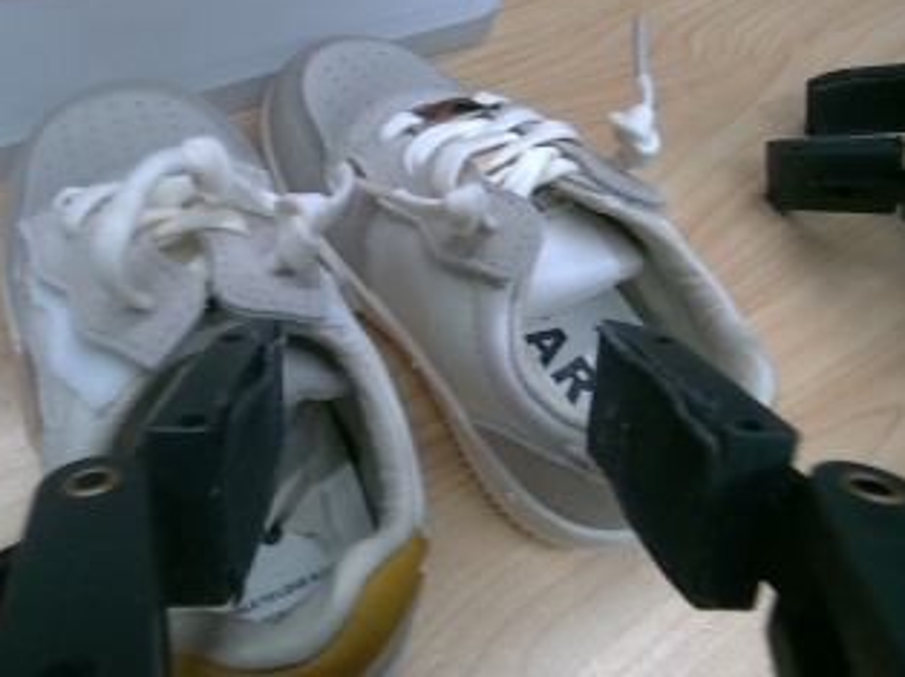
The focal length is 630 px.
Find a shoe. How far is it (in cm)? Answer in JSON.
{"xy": [502, 237], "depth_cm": 12.3}
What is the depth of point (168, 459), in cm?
6.9
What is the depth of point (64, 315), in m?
0.11
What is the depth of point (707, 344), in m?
0.14
